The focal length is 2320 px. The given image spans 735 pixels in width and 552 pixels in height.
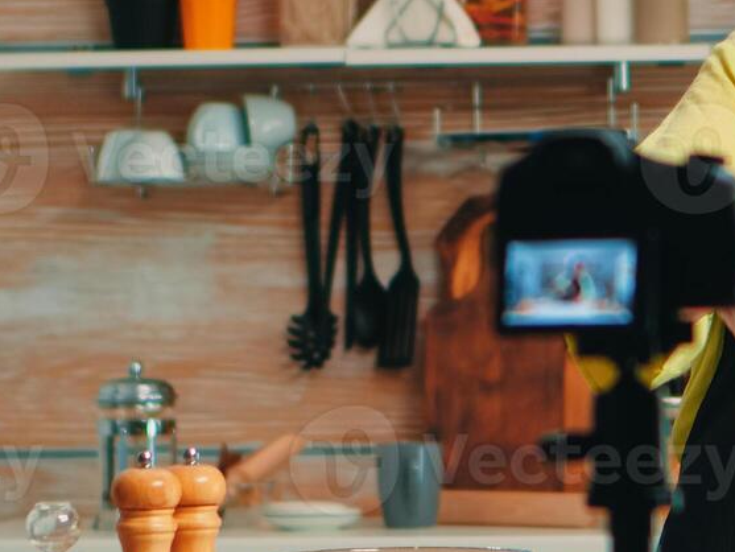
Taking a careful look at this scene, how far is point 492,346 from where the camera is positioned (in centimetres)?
355

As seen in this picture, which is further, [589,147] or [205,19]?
[205,19]

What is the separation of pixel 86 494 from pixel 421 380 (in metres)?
0.57

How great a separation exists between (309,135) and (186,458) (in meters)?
2.07

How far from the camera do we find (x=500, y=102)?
3.71 metres

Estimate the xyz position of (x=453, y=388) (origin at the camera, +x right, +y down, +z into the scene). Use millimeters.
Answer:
(132, 173, 3570)

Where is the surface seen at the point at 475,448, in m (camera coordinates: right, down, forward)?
(0.16, 0.26, 3.52)

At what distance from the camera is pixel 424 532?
3.35 metres

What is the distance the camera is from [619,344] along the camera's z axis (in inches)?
36.0

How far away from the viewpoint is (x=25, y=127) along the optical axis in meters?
3.84

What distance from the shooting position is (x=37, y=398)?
152 inches

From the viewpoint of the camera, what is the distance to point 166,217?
381cm

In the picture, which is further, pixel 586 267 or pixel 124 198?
pixel 124 198

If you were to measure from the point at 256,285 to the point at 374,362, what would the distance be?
233 millimetres

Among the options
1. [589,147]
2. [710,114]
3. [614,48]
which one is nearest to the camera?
[589,147]

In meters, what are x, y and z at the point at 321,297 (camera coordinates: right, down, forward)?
(-0.07, 0.03, 3.72)

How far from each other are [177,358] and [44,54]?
21.3 inches

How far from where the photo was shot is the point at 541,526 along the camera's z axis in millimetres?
3334

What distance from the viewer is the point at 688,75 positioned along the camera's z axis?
3.64 m

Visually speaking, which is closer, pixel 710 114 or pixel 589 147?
pixel 589 147

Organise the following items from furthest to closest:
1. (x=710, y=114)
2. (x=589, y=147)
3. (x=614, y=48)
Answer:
1. (x=614, y=48)
2. (x=710, y=114)
3. (x=589, y=147)

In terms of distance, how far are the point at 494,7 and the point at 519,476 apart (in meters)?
0.73

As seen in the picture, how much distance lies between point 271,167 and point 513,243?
276 cm
